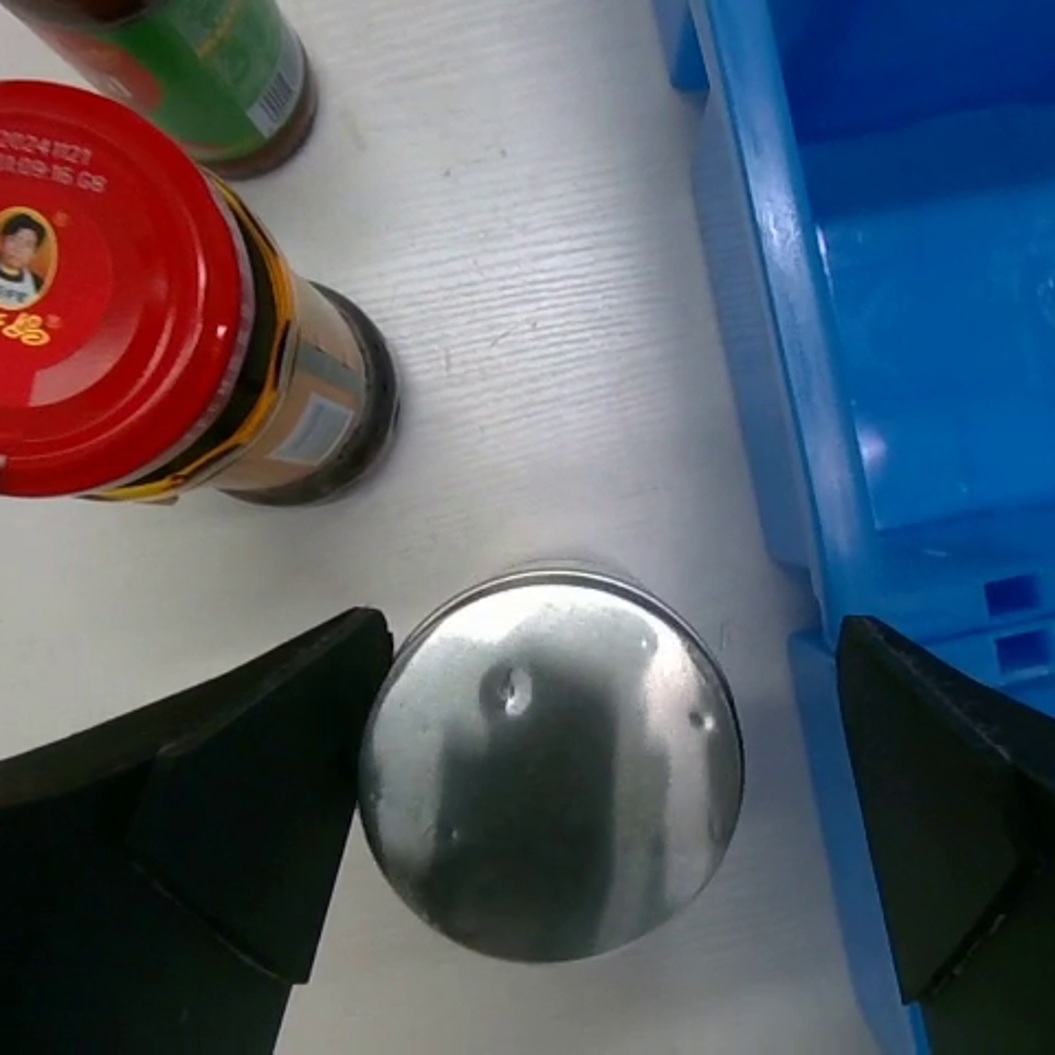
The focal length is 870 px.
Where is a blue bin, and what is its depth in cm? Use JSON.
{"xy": [1034, 242], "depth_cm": 27.6}
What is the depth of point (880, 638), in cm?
12.8
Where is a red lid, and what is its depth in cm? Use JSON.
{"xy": [100, 284], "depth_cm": 13.2}
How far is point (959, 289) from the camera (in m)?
0.275
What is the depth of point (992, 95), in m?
0.261
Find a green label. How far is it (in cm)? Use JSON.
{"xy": [207, 67], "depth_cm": 20.9}
